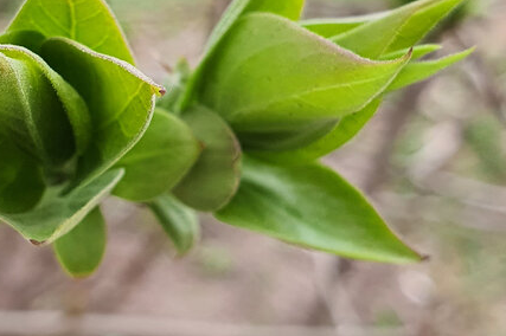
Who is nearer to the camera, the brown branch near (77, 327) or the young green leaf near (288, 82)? young green leaf
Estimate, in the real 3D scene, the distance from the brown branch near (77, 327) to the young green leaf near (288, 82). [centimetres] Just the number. 21
